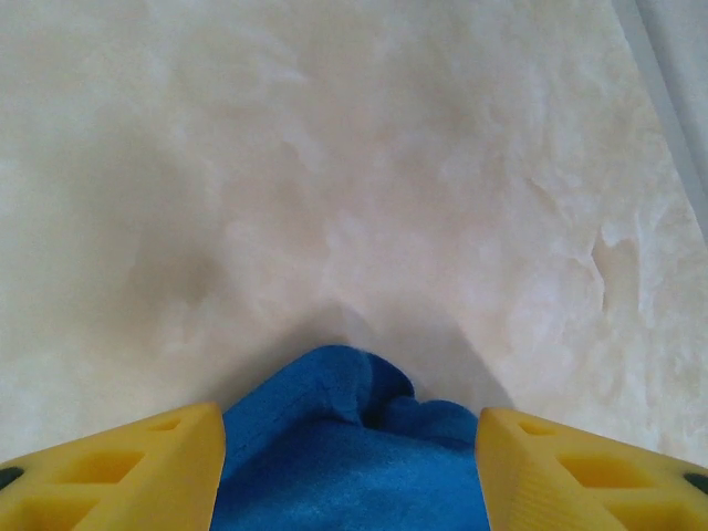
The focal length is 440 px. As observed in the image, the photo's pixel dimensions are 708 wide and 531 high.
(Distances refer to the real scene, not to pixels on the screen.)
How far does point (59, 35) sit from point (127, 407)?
89mm

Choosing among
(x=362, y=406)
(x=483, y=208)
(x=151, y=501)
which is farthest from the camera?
(x=483, y=208)

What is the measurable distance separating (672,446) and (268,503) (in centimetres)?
22.0

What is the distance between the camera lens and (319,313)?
0.426 feet

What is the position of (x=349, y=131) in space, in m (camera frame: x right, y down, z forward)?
(0.001, -0.040, 0.126)

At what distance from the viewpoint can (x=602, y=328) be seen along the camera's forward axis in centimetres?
18.6

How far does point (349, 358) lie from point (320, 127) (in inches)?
2.60

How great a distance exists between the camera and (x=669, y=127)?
18.9cm

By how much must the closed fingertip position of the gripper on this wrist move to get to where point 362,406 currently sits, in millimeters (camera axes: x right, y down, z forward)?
(4, 7, 36)

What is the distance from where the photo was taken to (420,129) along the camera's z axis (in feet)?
0.448

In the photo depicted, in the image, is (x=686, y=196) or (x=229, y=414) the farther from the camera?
(x=686, y=196)

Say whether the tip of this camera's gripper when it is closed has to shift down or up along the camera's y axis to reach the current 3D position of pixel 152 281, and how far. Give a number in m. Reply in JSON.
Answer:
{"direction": "up", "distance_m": 0.031}

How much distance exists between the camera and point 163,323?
4.41 inches

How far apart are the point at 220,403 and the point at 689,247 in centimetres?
22.1

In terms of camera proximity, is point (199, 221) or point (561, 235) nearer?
point (199, 221)

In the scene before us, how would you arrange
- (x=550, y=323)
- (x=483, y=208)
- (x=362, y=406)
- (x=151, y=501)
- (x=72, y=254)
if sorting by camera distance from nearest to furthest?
(x=151, y=501) < (x=72, y=254) < (x=362, y=406) < (x=483, y=208) < (x=550, y=323)

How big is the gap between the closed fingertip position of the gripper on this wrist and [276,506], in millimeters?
35

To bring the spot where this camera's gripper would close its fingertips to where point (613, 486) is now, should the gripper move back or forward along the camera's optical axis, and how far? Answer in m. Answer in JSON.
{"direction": "back", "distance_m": 0.024}

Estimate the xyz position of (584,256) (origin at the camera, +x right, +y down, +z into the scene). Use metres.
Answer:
(0.096, -0.005, 0.175)

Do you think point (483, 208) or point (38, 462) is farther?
point (483, 208)

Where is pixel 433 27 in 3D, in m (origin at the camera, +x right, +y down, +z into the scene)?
(0.027, -0.075, 0.133)

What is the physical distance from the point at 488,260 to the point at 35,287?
13.4 centimetres

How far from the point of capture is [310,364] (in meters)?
0.121

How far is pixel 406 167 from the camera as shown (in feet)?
0.446

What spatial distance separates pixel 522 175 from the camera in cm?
15.6

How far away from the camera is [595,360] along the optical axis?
7.34 inches

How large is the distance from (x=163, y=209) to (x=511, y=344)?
0.129 m
